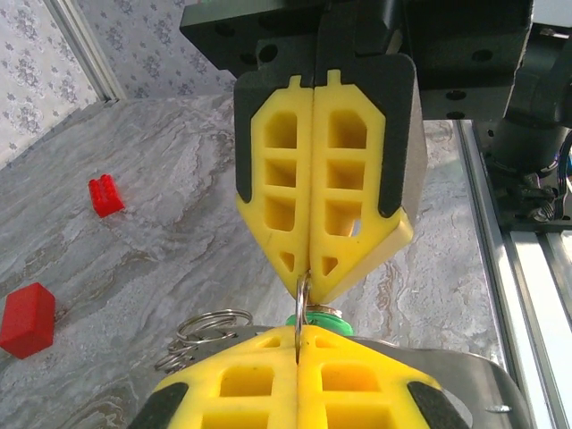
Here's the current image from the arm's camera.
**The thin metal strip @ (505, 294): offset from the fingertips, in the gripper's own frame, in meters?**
You'd move 0.174 meters to the right, 0.111 meters down and 0.164 meters forward.

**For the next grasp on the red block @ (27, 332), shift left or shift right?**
Left for the red block @ (27, 332).

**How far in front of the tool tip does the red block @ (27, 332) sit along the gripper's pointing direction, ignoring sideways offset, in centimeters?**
Looks like 15.8 centimeters.

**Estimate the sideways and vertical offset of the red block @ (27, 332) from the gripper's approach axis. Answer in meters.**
To center the red block @ (27, 332) on the tool axis, the gripper moves 0.233 meters to the left and 0.152 meters down.

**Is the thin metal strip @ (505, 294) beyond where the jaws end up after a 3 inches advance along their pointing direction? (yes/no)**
yes

